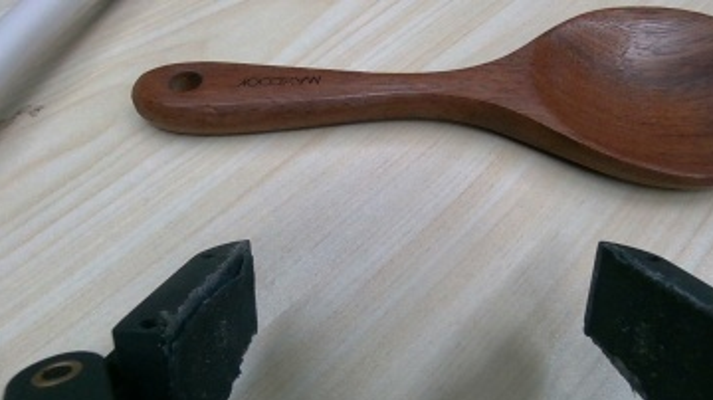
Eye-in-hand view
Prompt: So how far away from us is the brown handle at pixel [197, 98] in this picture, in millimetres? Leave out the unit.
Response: 133

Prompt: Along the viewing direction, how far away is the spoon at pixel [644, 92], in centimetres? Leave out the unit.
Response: 15.3

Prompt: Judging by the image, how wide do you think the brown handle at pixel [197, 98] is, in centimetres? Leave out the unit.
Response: 1.9

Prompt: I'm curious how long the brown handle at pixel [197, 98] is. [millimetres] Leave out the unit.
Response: 103

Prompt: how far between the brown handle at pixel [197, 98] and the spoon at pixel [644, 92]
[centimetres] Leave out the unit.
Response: 15.3

